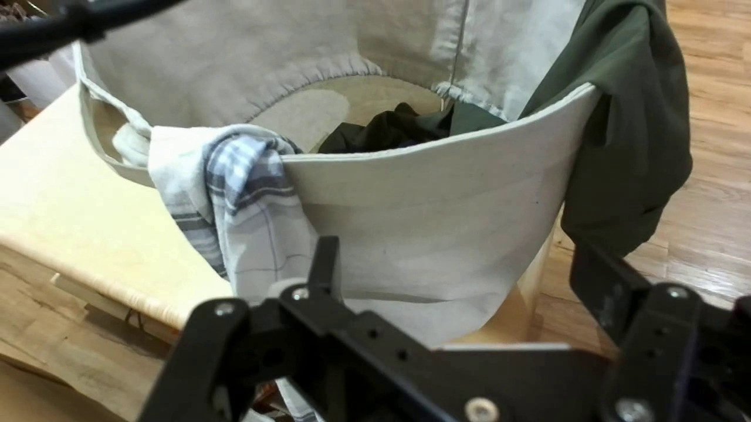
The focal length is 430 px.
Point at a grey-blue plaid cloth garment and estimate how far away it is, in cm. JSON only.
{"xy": [225, 188], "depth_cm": 25.3}
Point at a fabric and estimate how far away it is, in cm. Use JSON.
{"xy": [640, 77], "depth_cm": 30.0}
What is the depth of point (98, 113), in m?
0.316
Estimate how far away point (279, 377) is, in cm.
11.6
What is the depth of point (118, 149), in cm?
29.8
